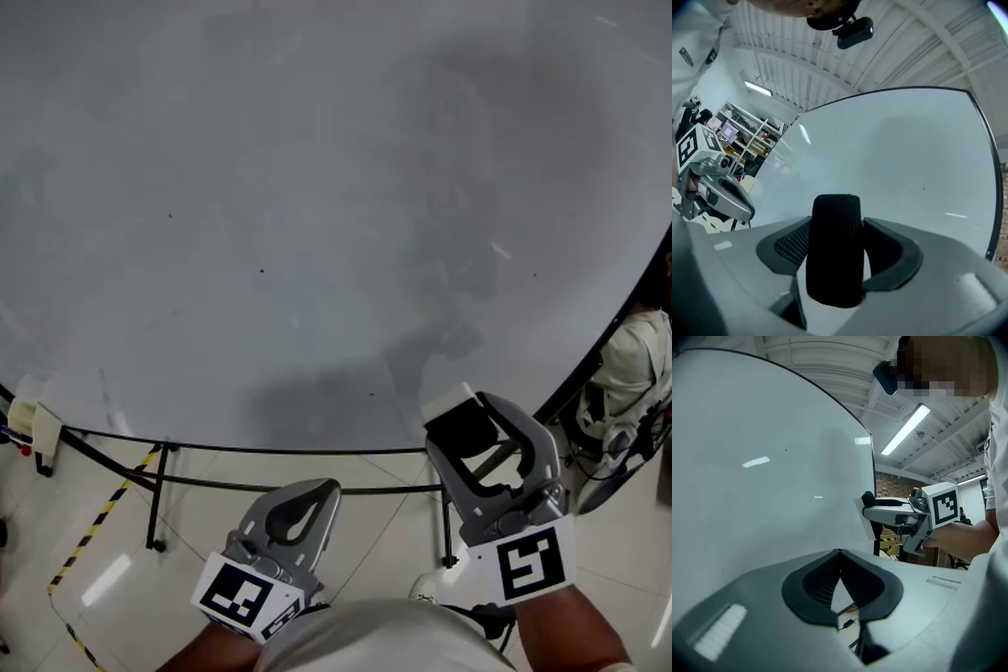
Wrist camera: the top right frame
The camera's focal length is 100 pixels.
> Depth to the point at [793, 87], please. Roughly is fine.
Approximately 86 in
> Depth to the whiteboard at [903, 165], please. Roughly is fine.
Approximately 7 in
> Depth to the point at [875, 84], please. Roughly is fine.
Approximately 60 in
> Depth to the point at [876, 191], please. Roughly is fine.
Approximately 7 in
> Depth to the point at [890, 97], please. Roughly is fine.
Approximately 13 in
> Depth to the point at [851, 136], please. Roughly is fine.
Approximately 12 in
